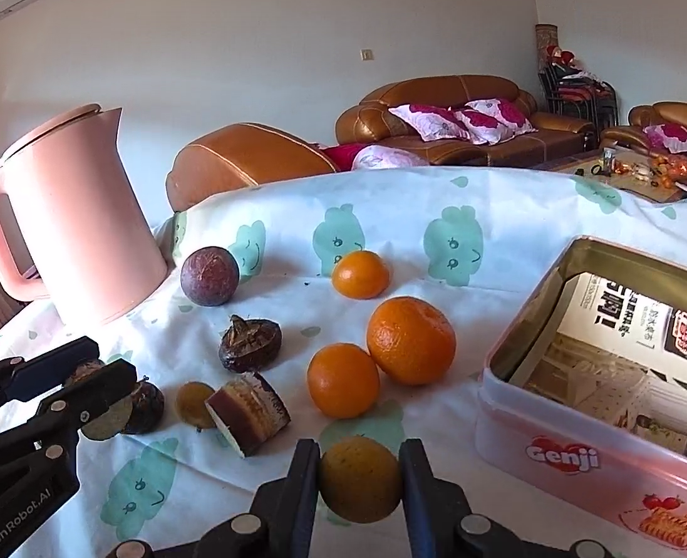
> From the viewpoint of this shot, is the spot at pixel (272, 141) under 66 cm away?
no
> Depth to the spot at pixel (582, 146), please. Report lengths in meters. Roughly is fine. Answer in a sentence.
In this image, the depth of the spot at pixel (582, 146) is roughly 2.71 m.
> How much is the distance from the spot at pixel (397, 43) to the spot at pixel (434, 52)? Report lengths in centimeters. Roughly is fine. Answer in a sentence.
The spot at pixel (434, 52) lies at a distance from the spot at pixel (397, 43) of about 38 cm.
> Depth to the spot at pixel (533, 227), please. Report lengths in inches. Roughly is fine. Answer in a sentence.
The estimated depth of the spot at pixel (533, 227) from the camera is 10 in.
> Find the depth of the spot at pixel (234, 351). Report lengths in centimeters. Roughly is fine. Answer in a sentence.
The spot at pixel (234, 351) lies at roughly 22 cm from the camera.
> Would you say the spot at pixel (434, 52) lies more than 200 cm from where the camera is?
yes
